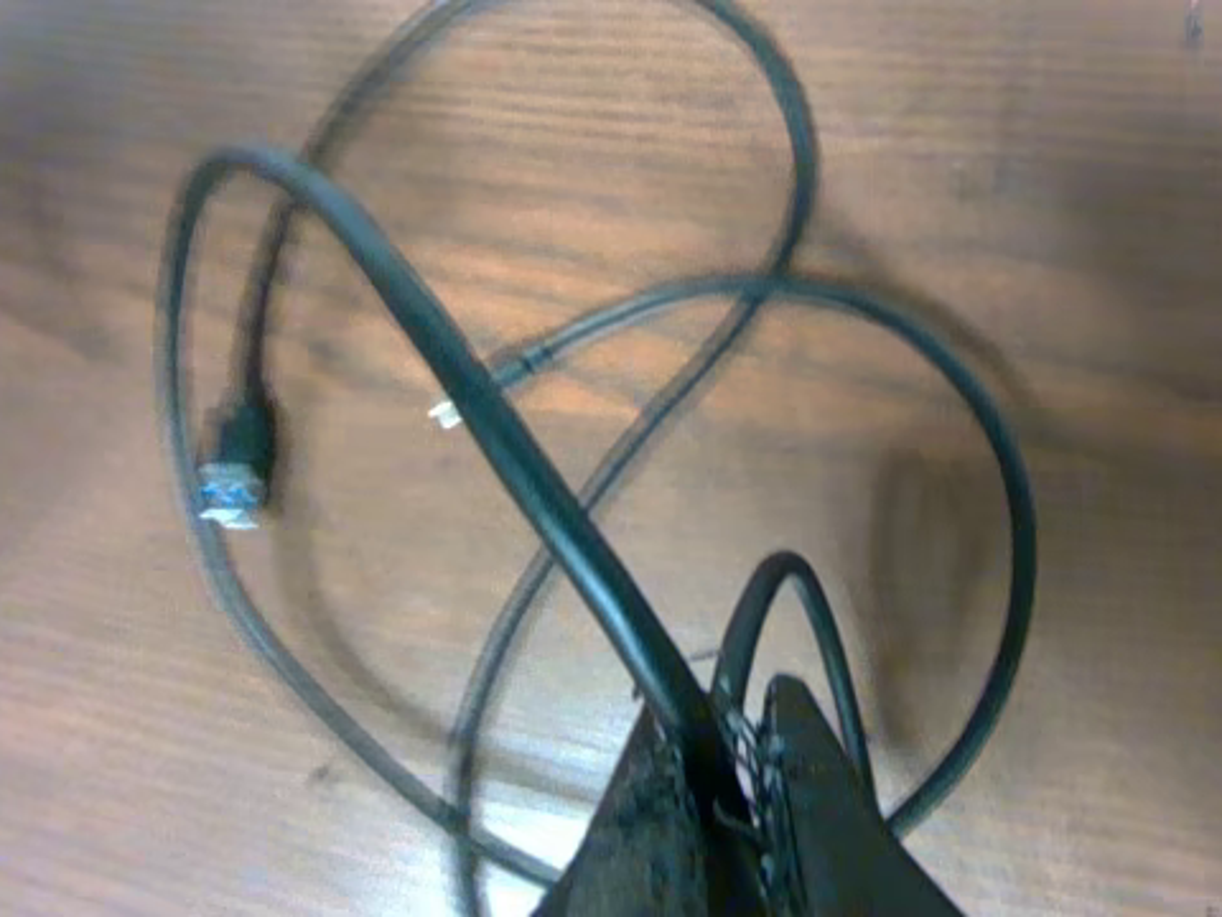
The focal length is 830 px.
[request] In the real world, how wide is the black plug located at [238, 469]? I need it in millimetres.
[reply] 17 mm
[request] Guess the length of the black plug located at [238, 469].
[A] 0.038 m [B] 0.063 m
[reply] [A] 0.038 m
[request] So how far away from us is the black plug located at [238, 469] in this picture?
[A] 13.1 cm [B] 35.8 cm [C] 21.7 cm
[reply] [C] 21.7 cm
